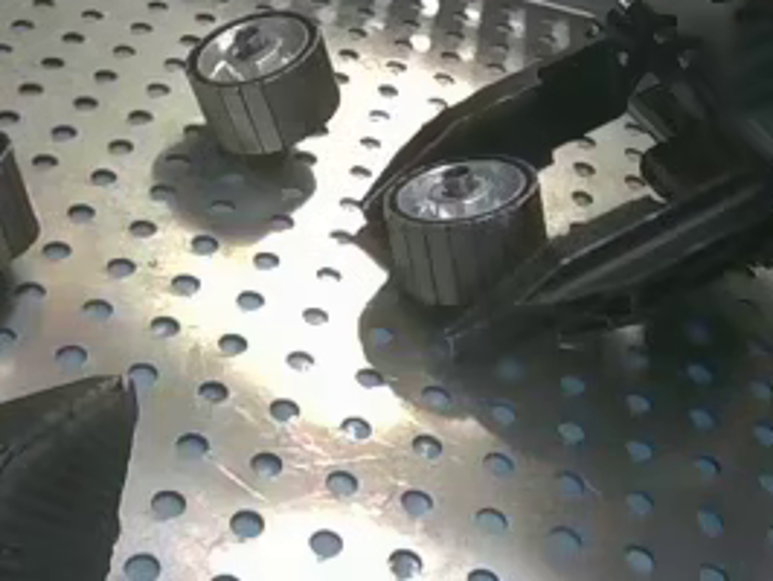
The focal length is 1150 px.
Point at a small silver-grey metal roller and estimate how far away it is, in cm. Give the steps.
Location: (466, 219)
Opposite edges: (391, 244), (543, 220)
Apparent size = sqrt((543 - 391)^2 + (244 - 220)^2) = 154 px
Physical size ≈ 3.5 cm
Distance from the camera = focal length * physical size / apparent size = 1150 * 3.5 / 154 = 26.1 cm
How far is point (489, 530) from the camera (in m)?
0.225
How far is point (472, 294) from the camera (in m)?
0.264
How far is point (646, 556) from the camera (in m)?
0.230
